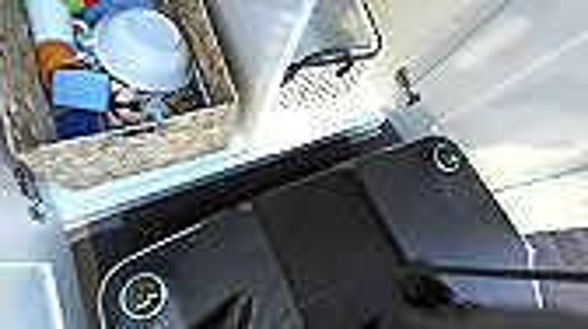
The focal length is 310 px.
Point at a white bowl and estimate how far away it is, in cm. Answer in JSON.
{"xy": [145, 47], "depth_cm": 55.3}
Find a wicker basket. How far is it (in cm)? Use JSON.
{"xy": [124, 141], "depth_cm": 47.0}
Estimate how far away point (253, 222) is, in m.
0.47
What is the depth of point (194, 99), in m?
0.66
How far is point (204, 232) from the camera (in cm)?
44.9
